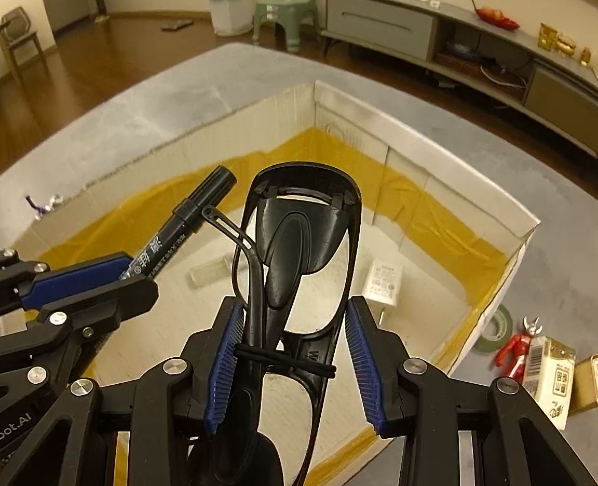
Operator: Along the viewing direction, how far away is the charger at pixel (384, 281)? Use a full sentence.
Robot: The estimated depth of the charger at pixel (384, 281) from the camera is 24.7 cm.
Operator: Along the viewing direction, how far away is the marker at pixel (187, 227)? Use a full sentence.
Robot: The estimated depth of the marker at pixel (187, 227) from the camera is 13.7 cm.
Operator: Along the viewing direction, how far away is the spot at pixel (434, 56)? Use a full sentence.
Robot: The estimated depth of the spot at pixel (434, 56) from the camera is 119.4 cm.
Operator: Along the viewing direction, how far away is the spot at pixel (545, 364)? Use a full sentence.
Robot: The estimated depth of the spot at pixel (545, 364) from the camera is 17.7 cm.
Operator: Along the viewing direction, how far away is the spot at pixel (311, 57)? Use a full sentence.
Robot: The estimated depth of the spot at pixel (311, 57) from the camera is 157.7 cm.
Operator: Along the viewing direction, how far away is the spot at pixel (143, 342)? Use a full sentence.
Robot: The estimated depth of the spot at pixel (143, 342) from the camera is 23.7 cm.
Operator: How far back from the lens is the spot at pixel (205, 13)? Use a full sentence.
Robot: The estimated depth of the spot at pixel (205, 13) from the camera is 223.9 cm.
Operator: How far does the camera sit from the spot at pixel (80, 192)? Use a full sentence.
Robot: From the lens, the spot at pixel (80, 192) is about 17.8 cm away.
